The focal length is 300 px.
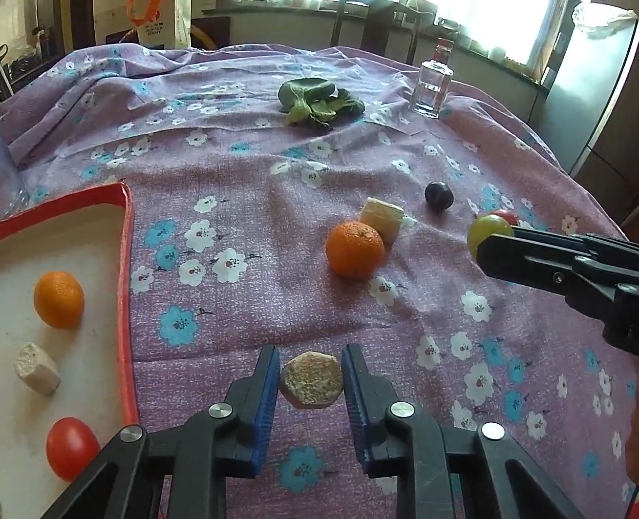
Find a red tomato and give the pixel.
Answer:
(71, 447)

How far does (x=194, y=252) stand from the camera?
19.0 cm

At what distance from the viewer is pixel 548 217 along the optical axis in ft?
0.983

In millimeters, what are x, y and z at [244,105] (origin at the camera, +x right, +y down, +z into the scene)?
(-96, -202, 347)

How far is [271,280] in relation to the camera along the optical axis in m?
0.185

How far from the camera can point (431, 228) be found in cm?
23.5

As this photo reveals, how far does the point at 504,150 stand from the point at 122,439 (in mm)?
480

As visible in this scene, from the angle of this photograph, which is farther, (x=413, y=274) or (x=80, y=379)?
(x=413, y=274)

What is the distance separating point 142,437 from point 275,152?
0.267 metres

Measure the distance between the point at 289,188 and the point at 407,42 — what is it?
1416 mm

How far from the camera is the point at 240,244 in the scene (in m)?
0.200

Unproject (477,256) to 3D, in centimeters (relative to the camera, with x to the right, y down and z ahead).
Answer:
(7.0, -0.2, 12.1)

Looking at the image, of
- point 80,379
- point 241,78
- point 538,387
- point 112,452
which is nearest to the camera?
point 112,452

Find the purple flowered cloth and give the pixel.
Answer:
[258, 178]

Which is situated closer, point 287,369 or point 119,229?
point 287,369

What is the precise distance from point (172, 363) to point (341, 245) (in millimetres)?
119

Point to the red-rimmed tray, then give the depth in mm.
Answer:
(122,285), 134 mm

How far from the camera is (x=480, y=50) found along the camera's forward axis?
116.3 cm

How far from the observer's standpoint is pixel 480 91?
1.431 ft

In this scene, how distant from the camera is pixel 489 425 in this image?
0.065m
